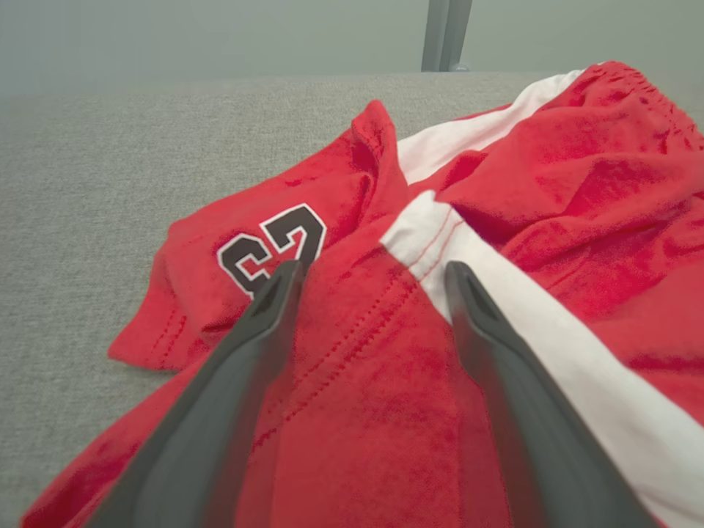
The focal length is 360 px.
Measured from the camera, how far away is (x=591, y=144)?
14.5cm

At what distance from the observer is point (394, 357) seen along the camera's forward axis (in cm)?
9.4

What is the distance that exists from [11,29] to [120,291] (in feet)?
1.983

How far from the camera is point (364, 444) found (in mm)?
90

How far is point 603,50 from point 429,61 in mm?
305

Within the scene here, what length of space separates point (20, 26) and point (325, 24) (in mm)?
426

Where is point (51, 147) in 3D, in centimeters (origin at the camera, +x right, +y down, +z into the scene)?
(-18.1, -7.1, 21.1)

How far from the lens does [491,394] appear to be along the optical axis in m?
0.075

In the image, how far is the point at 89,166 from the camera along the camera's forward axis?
0.196 meters

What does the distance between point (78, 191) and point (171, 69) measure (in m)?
0.456

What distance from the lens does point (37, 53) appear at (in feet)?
1.627

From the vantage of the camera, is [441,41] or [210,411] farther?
[441,41]

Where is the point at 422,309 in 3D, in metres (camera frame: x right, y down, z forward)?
(0.019, 0.012, 0.098)

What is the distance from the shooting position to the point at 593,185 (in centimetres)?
13.3

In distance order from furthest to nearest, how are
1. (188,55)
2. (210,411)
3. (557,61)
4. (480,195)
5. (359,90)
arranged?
(557,61), (188,55), (359,90), (480,195), (210,411)

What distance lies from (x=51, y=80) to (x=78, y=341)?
61.5 cm

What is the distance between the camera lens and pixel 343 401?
93mm

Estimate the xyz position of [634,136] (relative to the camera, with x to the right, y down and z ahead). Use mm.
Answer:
(124, -56, 148)

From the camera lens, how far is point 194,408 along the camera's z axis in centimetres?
6.4

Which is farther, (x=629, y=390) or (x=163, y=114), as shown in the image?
(x=163, y=114)

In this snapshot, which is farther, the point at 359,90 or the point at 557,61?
the point at 557,61

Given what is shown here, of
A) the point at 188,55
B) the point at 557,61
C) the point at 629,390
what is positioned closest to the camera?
the point at 629,390

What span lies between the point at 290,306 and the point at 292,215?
3.7 centimetres
